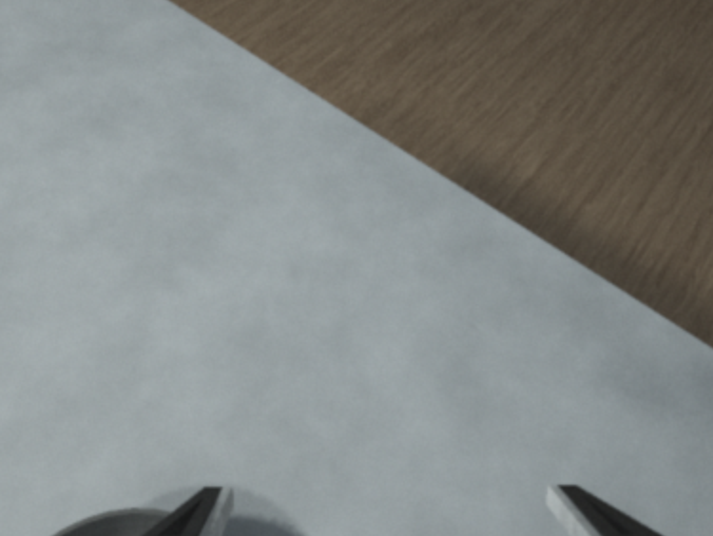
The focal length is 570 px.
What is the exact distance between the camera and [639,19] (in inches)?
91.99

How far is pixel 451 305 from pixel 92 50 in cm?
43.5

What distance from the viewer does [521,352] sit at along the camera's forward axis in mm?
459

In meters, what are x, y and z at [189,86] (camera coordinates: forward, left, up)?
(0.571, 0.164, 0.176)

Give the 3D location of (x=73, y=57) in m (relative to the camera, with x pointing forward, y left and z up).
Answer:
(0.573, 0.279, 0.205)

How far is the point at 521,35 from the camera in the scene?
86.67 inches

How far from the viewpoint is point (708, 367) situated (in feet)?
1.55

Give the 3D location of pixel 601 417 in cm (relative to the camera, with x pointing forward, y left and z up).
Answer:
(43.8, -18.9, -11.5)

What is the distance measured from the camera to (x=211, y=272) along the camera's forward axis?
1.523ft

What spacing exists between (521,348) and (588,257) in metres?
1.35

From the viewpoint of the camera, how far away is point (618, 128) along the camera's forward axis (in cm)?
199.7

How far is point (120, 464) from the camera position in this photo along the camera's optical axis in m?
0.38

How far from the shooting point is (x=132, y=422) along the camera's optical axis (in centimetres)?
39.3

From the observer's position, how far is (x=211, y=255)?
473mm
